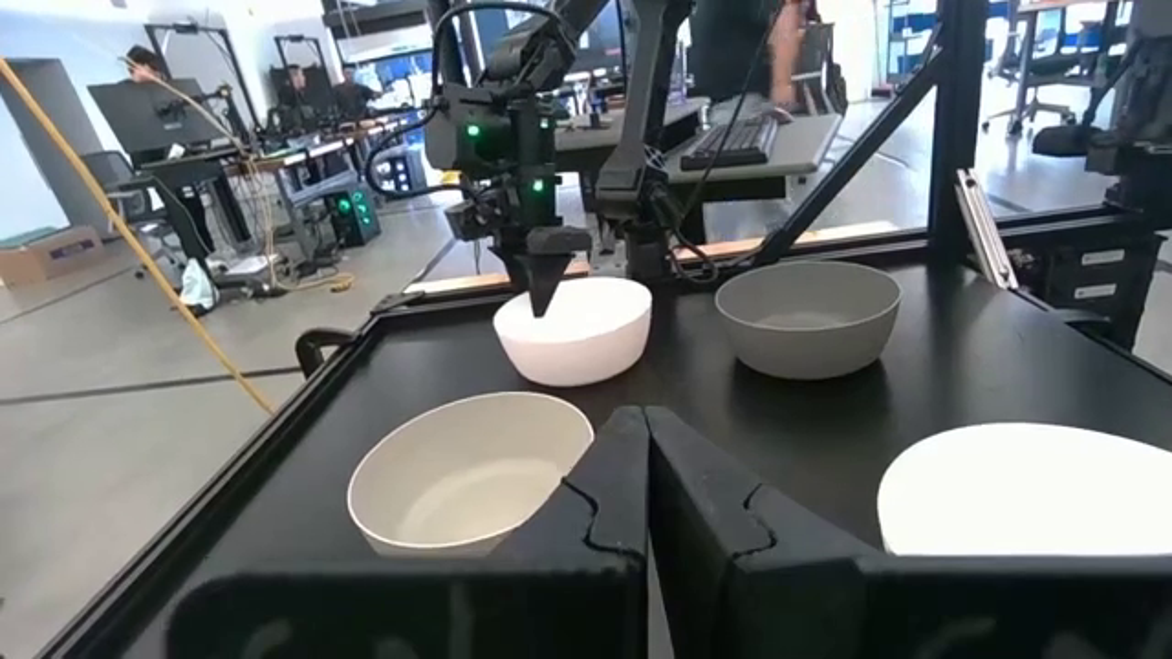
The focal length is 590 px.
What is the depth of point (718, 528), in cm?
6.4
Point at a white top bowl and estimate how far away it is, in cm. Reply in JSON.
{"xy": [1002, 487], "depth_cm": 32.7}
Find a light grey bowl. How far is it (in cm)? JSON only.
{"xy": [808, 312], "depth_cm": 61.3}
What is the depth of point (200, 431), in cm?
250.3
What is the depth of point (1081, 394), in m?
0.442
